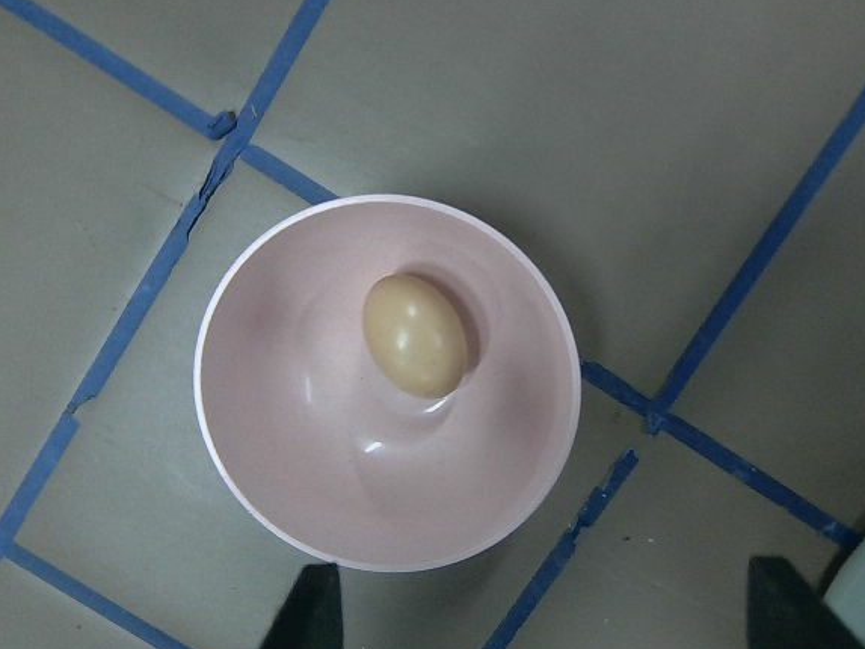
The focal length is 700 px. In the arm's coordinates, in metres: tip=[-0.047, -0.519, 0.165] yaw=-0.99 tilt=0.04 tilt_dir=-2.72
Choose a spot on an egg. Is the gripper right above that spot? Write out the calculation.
Egg: at (412, 325)
Going straight down, the gripper lands at: (516, 409)
Offset right in the image: about -0.044 m
Offset up in the image: about 0.040 m
Image right, in the arm's axes = (cos(yaw), sin(yaw)) = (cos(-0.99), sin(-0.99)) = (0.549, -0.836)
Image up, in the arm's axes = (-sin(yaw), cos(yaw)) = (0.836, 0.549)
Move = offset right * image right + offset up * image up = -0.044 * (0.549, -0.836) + 0.040 * (0.836, 0.549) = (0.009, 0.059) m
New position = tip + move = (-0.047, -0.519) + (0.009, 0.059) = (-0.038, -0.460) m
Distance to move = sqrt(0.009^2 + 0.059^2) = 0.060 m
Lined up (within 0.02 m)? 0.060 >= 0.02, so no
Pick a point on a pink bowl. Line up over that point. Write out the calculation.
Pink bowl: at (372, 476)
Going straight down, the gripper lands at: (516, 409)
Offset right in the image: about -0.064 m
Offset up in the image: about -0.026 m
Image right, in the arm's axes = (cos(yaw), sin(yaw)) = (cos(-0.99), sin(-0.99)) = (0.549, -0.836)
Image up, in the arm's axes = (-sin(yaw), cos(yaw)) = (0.836, 0.549)
Move = offset right * image right + offset up * image up = -0.064 * (0.549, -0.836) + (-0.026) * (0.836, 0.549) = (-0.057, 0.039) m
New position = tip + move = (-0.047, -0.519) + (-0.057, 0.039) = (-0.104, -0.480) m
Distance to move = sqrt((-0.057)^2 + 0.039^2) = 0.069 m
Already lined up (within 0.02 m)? 0.069 >= 0.02, so no
